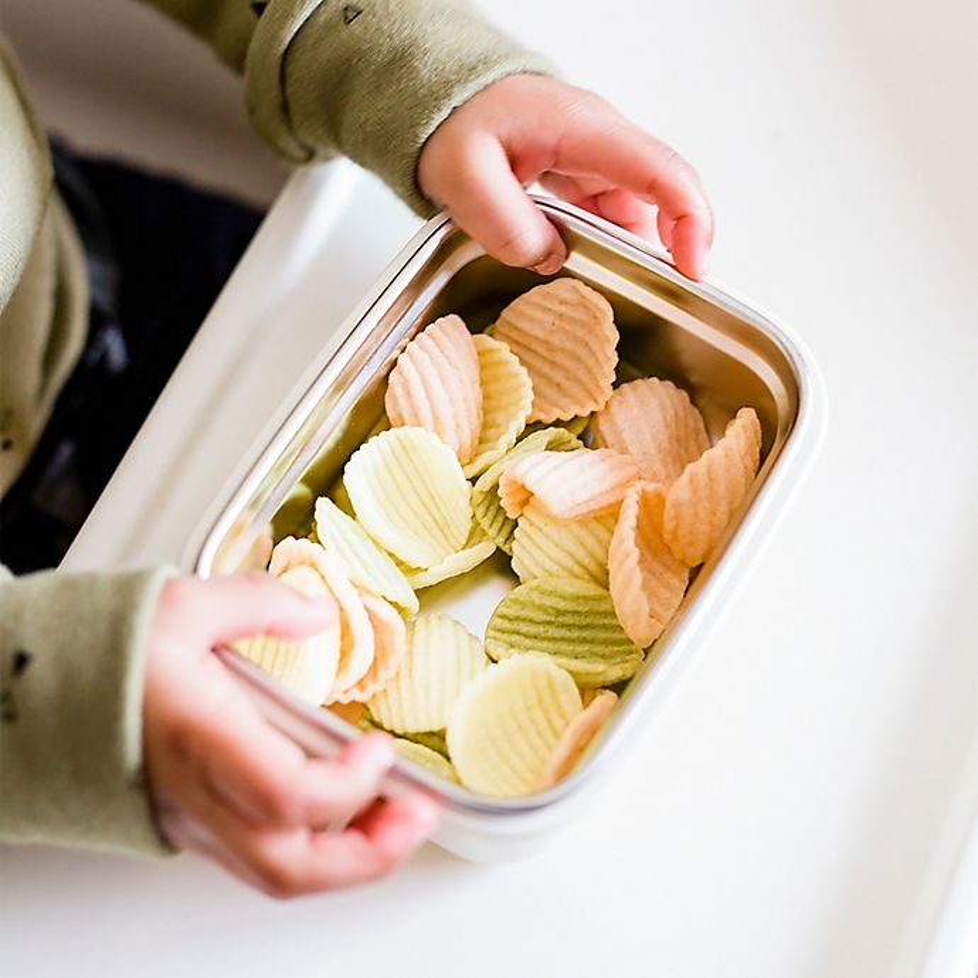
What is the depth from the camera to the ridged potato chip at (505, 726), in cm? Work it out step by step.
Edge pixels: (513, 654), (513, 799)
Real span across the view ≈ 5.1 cm
Apparent span = 799 - 654 = 145 px
Focal length ≈ 1230 px
Distance = focal length · real span / apparent span = 1230 · 5.1 / 145 = 43.3 cm
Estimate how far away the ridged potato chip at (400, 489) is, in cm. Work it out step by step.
Edge pixels: (411, 427), (411, 568)
Real span across the view ≈ 5.5 cm
Apparent span = 568 - 427 = 141 px
Distance = focal length · real span / apparent span = 1230 · 5.5 / 141 = 48.0 cm
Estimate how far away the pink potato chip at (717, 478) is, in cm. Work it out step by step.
Edge pixels: (760, 425), (668, 548)
Real span across the view ≈ 5.7 cm
Apparent span = √((760 - 668)² + (548 - 425)²) = 154 px
Distance = focal length · real span / apparent span = 1230 · 5.7 / 154 = 45.5 cm
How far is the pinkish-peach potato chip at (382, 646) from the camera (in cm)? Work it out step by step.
Edge pixels: (369, 593), (341, 705)
Real span across the view ≈ 4.2 cm
Apparent span = √((369 - 341)² + (705 - 593)²) = 115 px
Distance = focal length · real span / apparent span = 1230 · 4.2 / 115 = 44.9 cm
